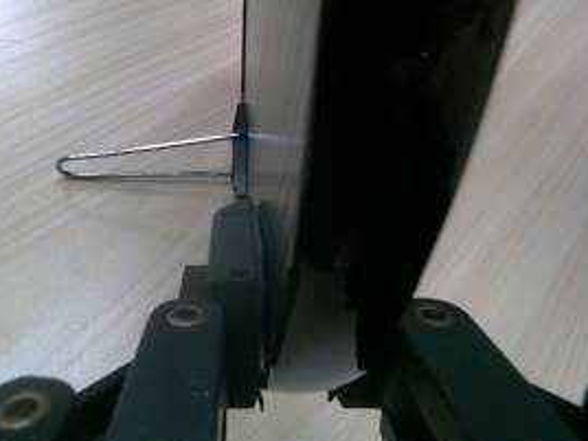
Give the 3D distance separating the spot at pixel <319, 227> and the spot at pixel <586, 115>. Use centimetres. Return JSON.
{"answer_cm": 32}

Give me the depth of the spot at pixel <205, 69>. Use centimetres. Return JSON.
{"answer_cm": 24}

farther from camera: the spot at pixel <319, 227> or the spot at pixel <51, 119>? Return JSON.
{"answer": "spot at pixel <51, 119>"}

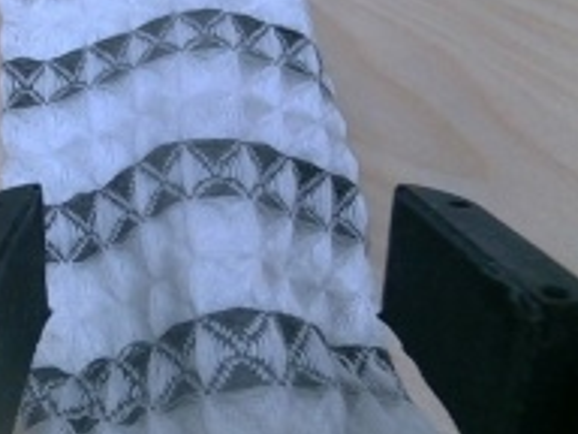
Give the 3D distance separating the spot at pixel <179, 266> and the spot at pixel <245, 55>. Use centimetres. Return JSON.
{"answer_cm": 4}

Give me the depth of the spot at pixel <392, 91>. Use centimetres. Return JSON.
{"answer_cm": 17}

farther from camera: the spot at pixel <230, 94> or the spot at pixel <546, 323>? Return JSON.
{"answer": "spot at pixel <230, 94>"}

